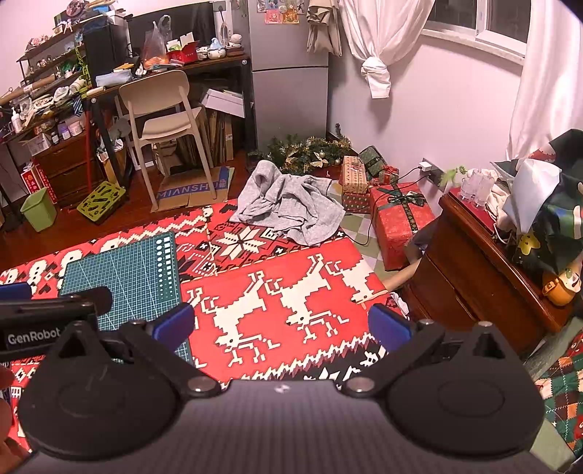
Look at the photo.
Prompt: Starting at the wreath seen at <310, 150> in the picture, would you move down or up to reach the dark wooden cabinet seen at <488, 263>?
Response: down

Prompt: Looking at the wreath seen at <310, 150>, would the dark wooden cabinet seen at <488, 263> have to come closer to the camera or go farther from it to end up there?
Response: farther

Prompt: To be at the crumpled grey garment seen at <292, 208>, must the wreath seen at <310, 150> go farther from the camera or closer to it?
Response: closer

Prompt: Relative position in the image: is the dark wooden cabinet seen at <488, 263> right or left of the crumpled grey garment seen at <292, 208>?
Response: right

Prompt: Measured against the dark wooden cabinet seen at <488, 263>, does the wreath seen at <310, 150> sit left or right in the frame?
Response: left

